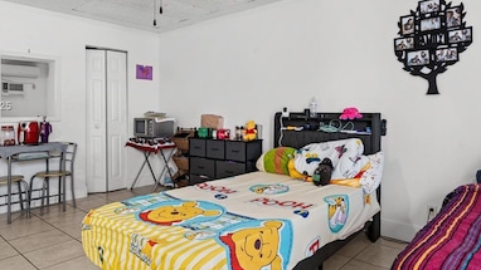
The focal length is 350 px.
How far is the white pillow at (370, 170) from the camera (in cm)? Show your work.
Edge pixels: (376, 152), (368, 194)
Actual span: about 38.2 cm
Apparent span = sqrt((376 - 368)^2 + (194 - 152)^2) = 43 px
Depth = focal length * actual span / apparent span = 350 * 38.2 / 43 = 310.9 cm
